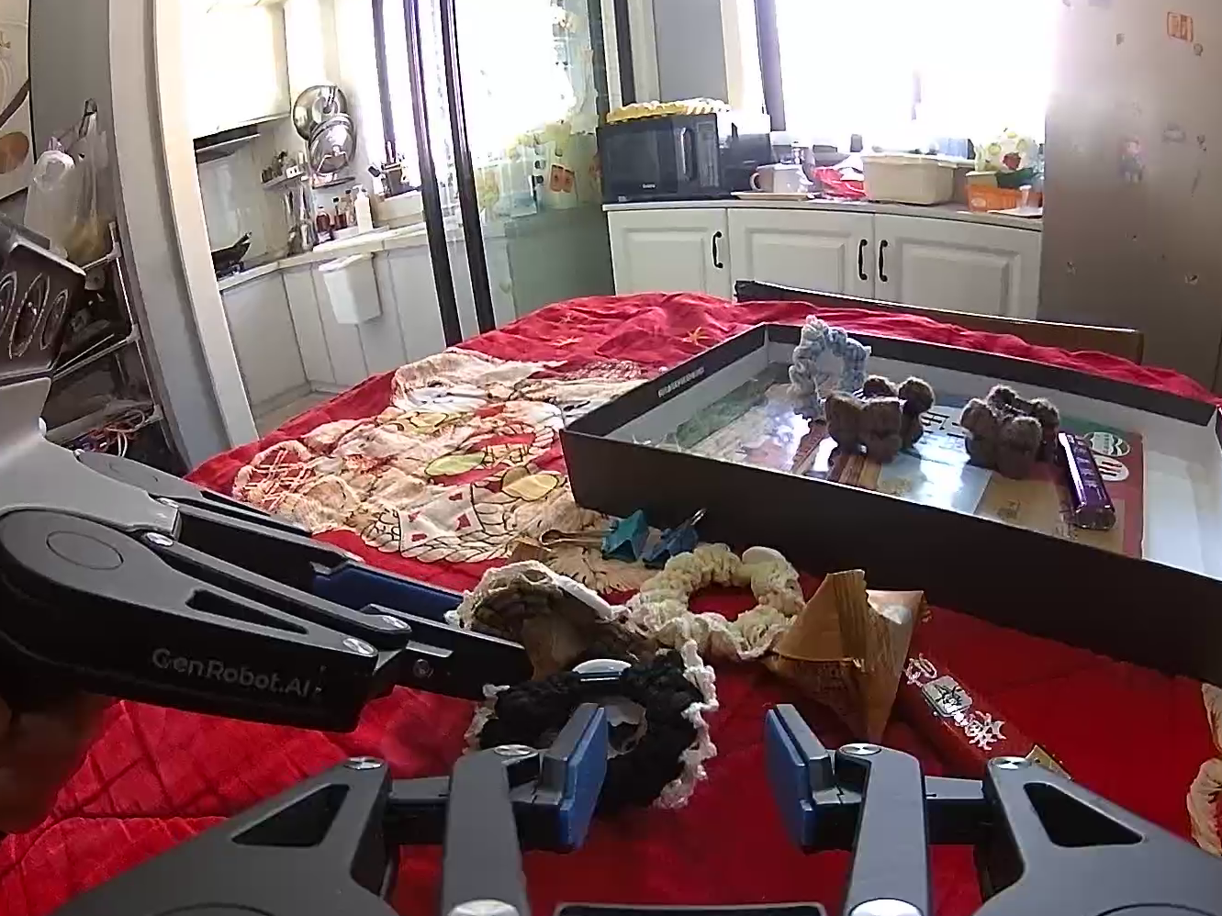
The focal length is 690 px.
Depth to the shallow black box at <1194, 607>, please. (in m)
Roughly 0.187 m.
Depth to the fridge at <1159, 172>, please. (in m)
Roughly 0.881 m.
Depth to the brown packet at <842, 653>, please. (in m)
Roughly 0.189 m.
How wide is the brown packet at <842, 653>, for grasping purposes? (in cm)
Looks like 3.6 cm.
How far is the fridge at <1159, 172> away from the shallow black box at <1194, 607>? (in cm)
Somewhere around 121.1 cm.
